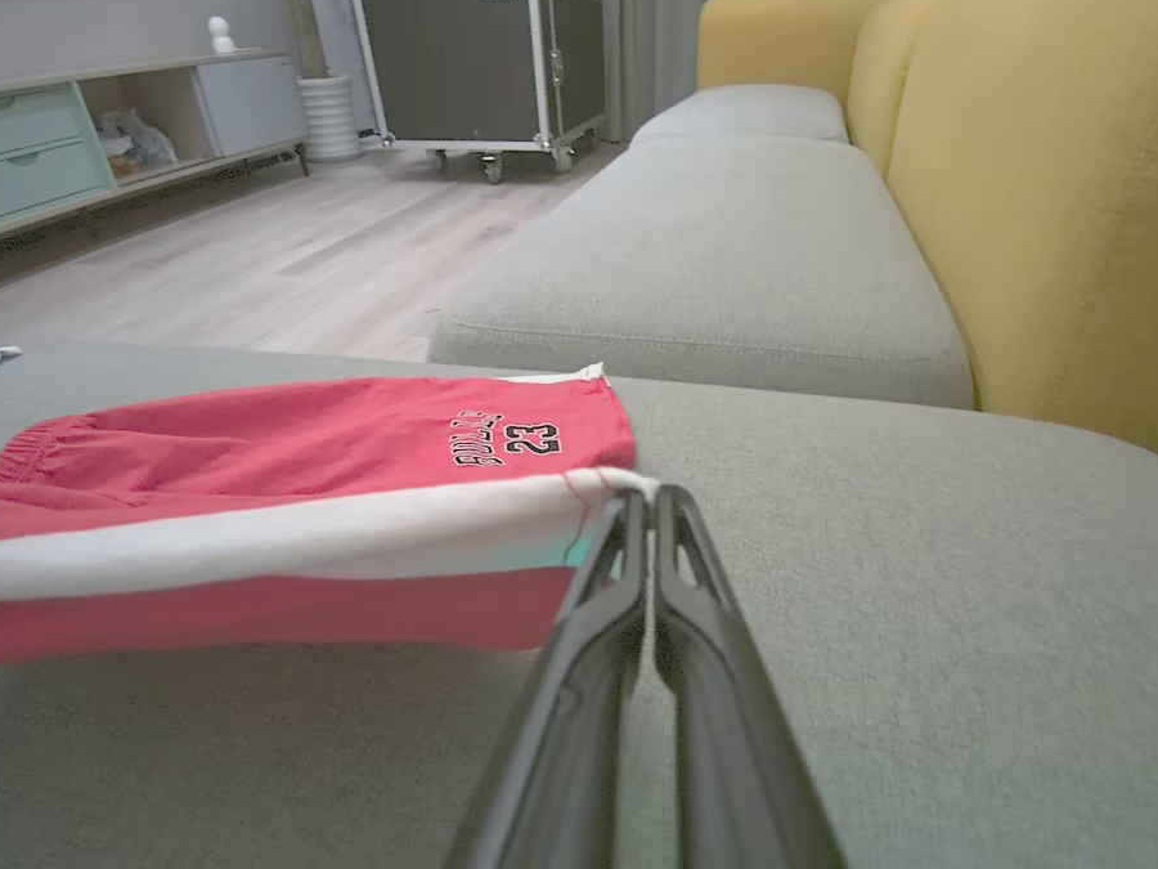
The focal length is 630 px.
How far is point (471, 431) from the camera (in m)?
0.364
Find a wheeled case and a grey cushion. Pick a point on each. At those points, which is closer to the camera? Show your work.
Wheeled case: pixel (479, 10), depth ~ 224.9 cm
Grey cushion: pixel (1080, 686), depth ~ 24.7 cm
Comparison: 24.7 < 224.9
Answer: grey cushion
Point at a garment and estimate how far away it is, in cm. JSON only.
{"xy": [353, 474], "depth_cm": 32.8}
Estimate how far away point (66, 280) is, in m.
1.775
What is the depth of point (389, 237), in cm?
203.2
